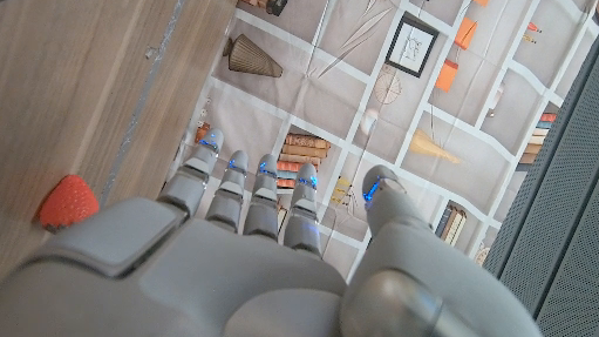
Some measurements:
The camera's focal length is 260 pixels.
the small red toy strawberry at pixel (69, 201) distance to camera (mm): 204
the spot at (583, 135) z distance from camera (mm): 1350
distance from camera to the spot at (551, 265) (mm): 1241
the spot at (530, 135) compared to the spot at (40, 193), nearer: spot at (40, 193)
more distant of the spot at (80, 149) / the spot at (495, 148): spot at (495, 148)
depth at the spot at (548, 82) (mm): 729
